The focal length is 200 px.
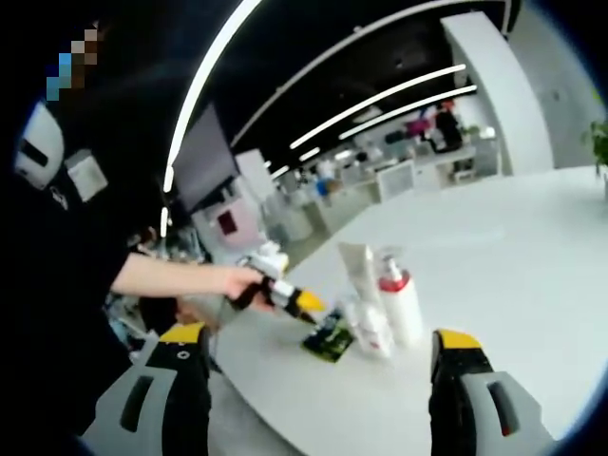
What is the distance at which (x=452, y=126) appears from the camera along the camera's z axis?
2.802 meters

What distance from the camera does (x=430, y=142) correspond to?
3138 mm

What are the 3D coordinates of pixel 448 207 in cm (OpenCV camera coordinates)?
(52.9, -12.0, 67.1)

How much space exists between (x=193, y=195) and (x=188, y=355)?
1008 mm

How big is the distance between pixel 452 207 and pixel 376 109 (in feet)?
13.870

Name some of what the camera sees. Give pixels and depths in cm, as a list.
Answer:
- upright tube [357, 271]: 28.0 cm

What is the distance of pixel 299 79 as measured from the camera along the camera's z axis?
8.301 feet

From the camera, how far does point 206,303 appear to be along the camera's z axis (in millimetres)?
1568

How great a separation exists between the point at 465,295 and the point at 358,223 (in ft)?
2.454

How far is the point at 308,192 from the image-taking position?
3311 mm

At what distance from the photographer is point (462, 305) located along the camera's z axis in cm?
27.2

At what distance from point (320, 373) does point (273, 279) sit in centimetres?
20.5

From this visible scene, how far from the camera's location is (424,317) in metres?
0.300

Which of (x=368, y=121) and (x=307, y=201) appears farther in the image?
(x=368, y=121)

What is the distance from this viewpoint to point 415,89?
3111 mm

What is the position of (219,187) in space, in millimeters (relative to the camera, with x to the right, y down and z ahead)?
(-378, -198, 712)

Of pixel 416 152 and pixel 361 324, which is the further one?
pixel 416 152

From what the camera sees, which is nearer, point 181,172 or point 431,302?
point 431,302
